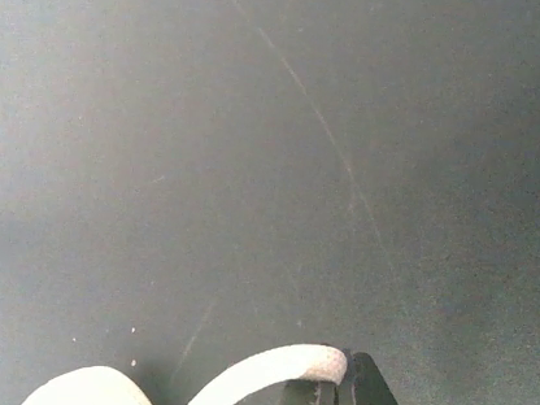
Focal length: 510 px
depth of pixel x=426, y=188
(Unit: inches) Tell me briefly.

It's roughly 6.2 inches from the lens.

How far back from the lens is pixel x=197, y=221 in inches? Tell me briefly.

9.9 inches.

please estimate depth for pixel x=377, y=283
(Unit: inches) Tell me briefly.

I'd estimate 6.6 inches.

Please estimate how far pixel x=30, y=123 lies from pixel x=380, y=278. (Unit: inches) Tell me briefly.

Close to 15.1 inches.

